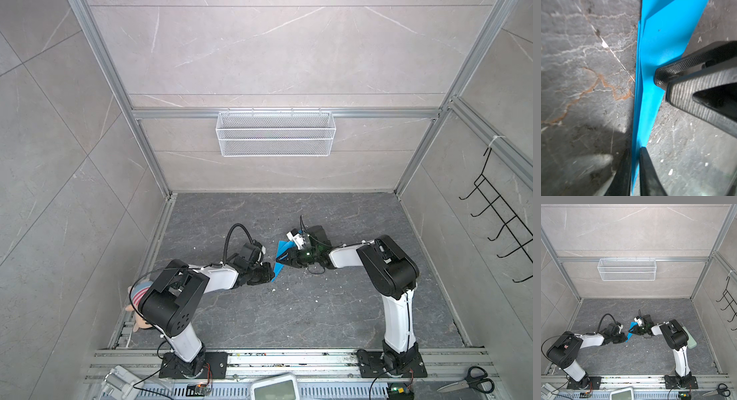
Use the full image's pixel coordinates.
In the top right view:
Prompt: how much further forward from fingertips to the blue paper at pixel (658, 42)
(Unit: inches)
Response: Around 1.8 in to go.

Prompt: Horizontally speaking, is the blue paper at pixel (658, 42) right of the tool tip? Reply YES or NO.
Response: YES

